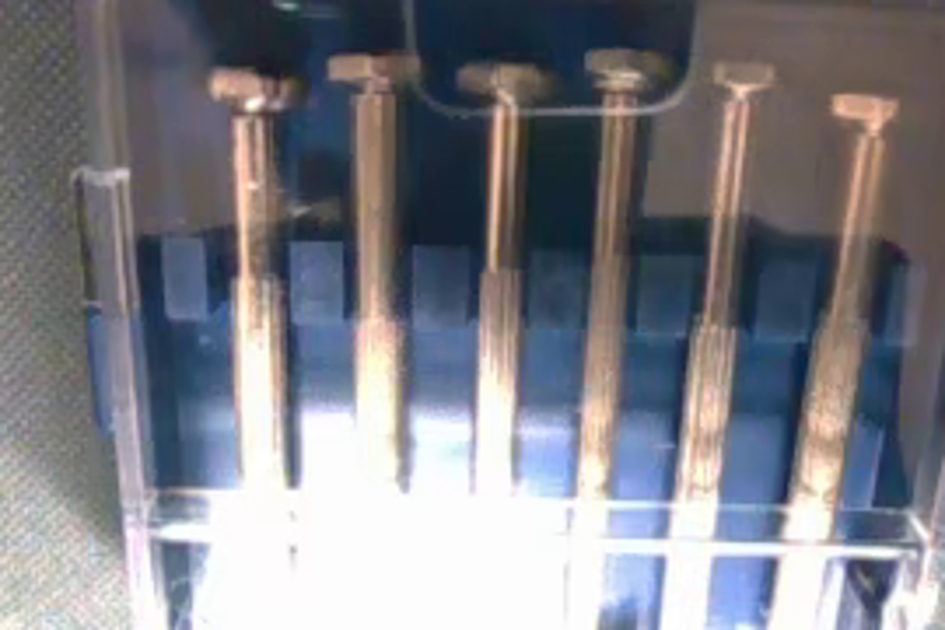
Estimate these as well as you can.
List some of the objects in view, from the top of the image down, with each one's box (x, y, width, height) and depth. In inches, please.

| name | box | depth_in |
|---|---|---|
| metal drill bit | [329, 52, 91, 438] | 3.9 |
| metal drill bit | [458, 63, 92, 434] | 3.7 |

